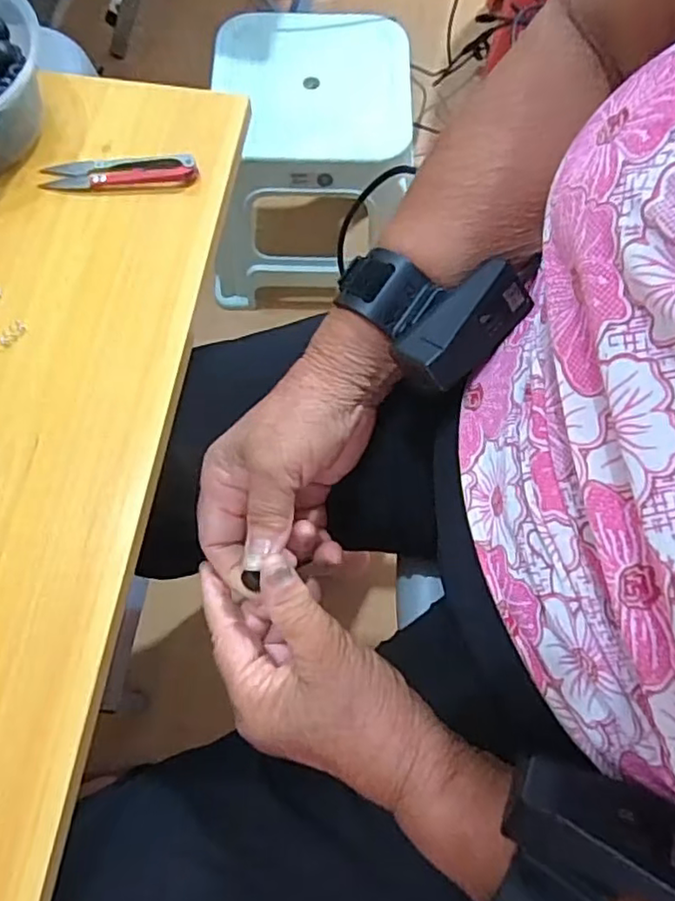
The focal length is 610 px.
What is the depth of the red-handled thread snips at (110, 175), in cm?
39.9
